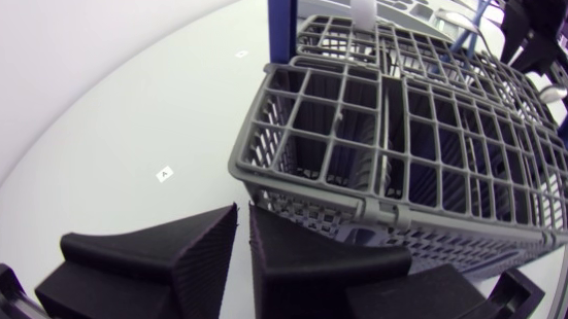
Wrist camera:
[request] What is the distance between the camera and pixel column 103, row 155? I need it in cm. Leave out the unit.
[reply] 25
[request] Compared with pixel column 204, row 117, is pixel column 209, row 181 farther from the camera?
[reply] no
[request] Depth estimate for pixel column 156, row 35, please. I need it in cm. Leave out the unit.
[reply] 45
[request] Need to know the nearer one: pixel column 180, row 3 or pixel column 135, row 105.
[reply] pixel column 135, row 105
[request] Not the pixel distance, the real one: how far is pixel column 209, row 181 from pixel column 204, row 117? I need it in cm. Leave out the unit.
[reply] 9
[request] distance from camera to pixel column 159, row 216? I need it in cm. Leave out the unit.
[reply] 20
